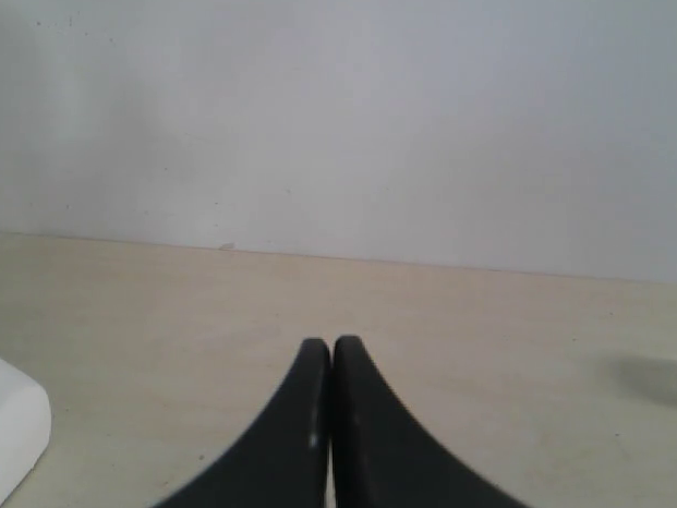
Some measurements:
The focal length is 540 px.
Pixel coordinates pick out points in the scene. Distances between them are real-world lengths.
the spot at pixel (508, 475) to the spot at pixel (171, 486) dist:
240 millimetres
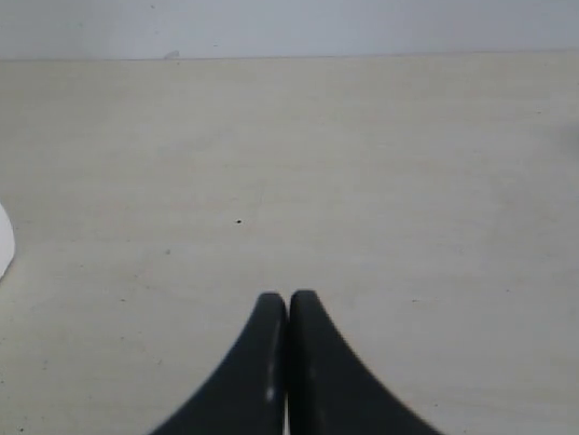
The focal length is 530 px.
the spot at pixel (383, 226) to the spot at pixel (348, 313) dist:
92 millimetres
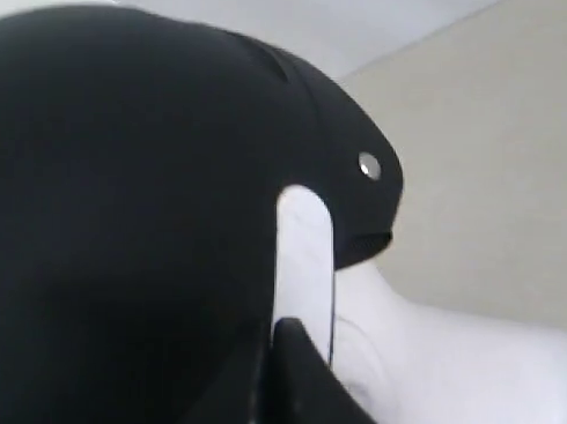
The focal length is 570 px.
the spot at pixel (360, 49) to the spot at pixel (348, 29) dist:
49 millimetres
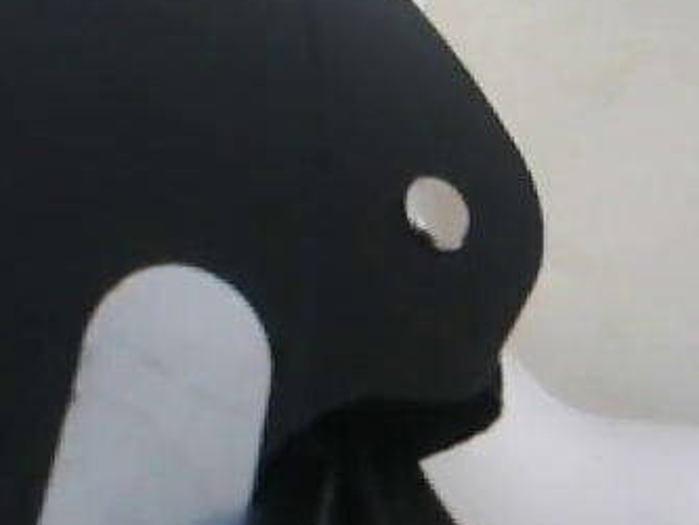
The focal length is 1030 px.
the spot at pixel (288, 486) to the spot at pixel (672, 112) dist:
529 millimetres
